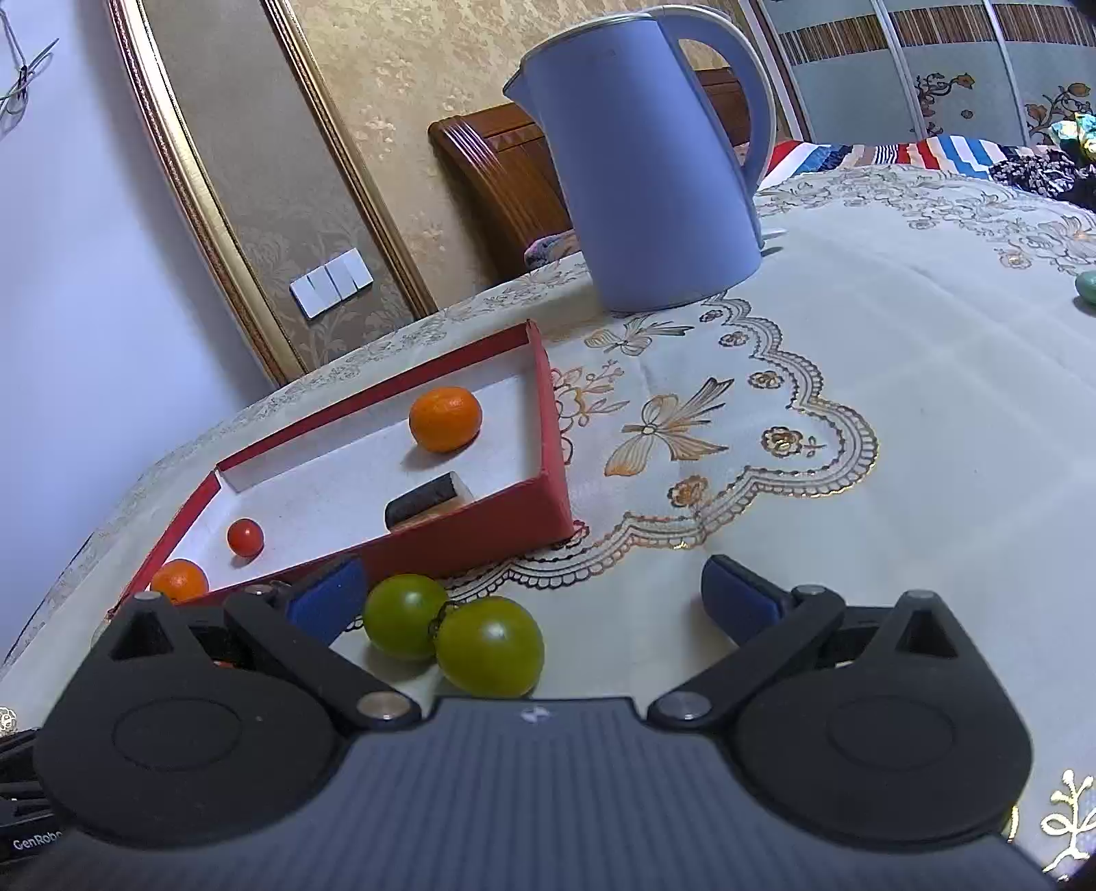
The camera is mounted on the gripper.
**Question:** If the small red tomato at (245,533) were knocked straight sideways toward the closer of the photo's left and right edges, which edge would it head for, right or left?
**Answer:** Left

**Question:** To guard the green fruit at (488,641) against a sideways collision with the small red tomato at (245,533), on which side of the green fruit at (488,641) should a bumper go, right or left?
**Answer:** Left

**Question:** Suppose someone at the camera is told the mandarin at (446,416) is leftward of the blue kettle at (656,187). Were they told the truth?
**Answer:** Yes

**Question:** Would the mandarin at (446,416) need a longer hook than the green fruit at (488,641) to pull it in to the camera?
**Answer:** Yes

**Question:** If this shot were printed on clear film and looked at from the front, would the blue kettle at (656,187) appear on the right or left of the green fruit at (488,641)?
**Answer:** Right

